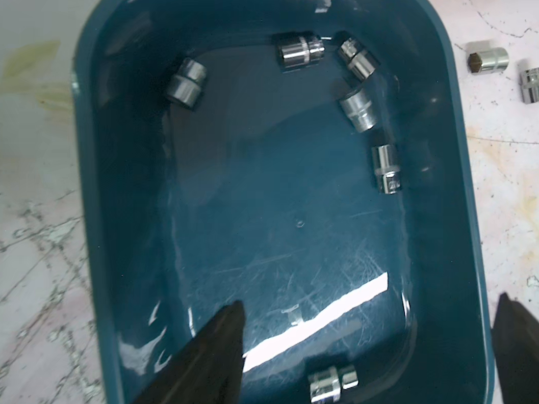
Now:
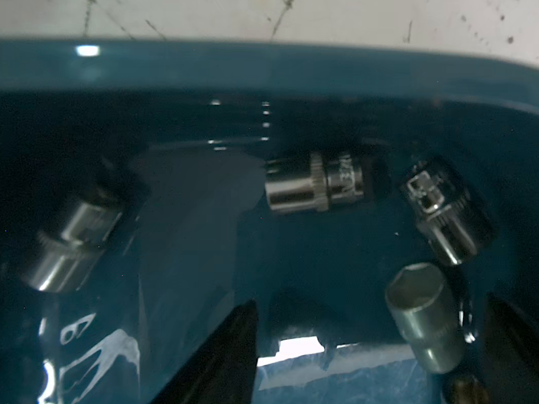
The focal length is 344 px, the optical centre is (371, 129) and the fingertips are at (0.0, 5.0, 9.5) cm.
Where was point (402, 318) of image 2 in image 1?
[346, 103]
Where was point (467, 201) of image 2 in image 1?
[366, 51]
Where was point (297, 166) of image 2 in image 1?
[293, 39]
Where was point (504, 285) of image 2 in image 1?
[389, 93]
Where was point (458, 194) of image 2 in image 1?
[362, 48]
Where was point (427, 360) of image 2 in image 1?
[361, 122]
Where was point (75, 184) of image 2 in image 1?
[185, 57]
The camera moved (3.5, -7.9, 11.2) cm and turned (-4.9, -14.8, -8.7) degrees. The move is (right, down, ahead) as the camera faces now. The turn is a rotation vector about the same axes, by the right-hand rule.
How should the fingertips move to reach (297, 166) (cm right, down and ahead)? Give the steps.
In image 1: (293, 39)
Lens distortion: small, but non-square pixels can throw off triangulation
Estimated depth ≈ 9.1 cm
Right of the camera = (x - centre x) * depth / focal length = (297 - 371) * 9.1 / 344 = -2.0 cm
Down from the camera = (y - centre y) * depth / focal length = (166 - 129) * 9.1 / 344 = 1.0 cm
From the fingertips = (right, down, depth) - fingertips = (-2.0, 1.0, 9.1) - (0.0, 5.0, 9.5) = (-2.0, -4.0, -0.4) cm
Between the fingers? no
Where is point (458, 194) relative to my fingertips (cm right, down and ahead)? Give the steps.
In image 1: (362, 48)
Lens distortion: small, but non-square pixels can throw off triangulation
Estimated depth ≈ 9.7 cm
Right of the camera = (x - centre x) * depth / focal length = (458 - 371) * 9.7 / 344 = 2.5 cm
Down from the camera = (y - centre y) * depth / focal length = (194 - 129) * 9.7 / 344 = 1.8 cm
From the fingertips = (right, down, depth) - fingertips = (2.5, 1.8, 9.7) - (0.0, 5.0, 9.5) = (2.5, -3.2, 0.2) cm
Between the fingers? no
